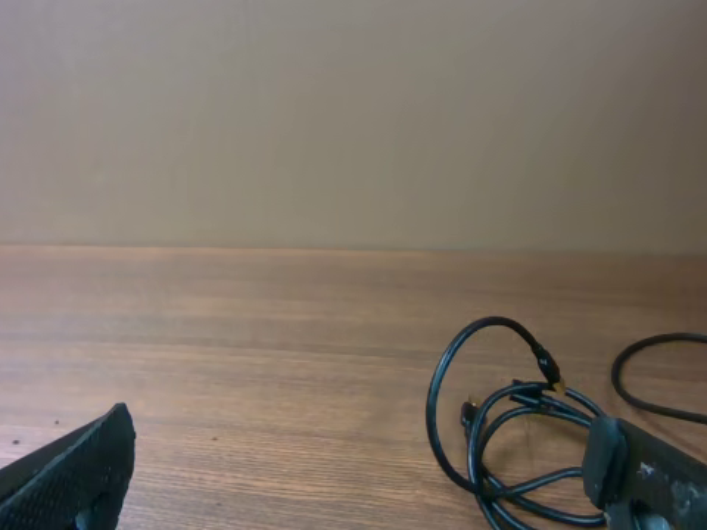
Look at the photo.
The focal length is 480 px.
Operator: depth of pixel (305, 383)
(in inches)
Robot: Estimated at 15.8 in.
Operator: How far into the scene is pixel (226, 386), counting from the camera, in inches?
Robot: It's about 15.8 in away.
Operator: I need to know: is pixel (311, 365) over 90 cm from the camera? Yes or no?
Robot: no
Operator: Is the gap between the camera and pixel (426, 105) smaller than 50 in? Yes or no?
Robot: yes
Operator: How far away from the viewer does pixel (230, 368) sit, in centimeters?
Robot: Its depth is about 42.3 cm.
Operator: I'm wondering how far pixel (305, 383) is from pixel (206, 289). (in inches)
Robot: I'd say 8.6 in.
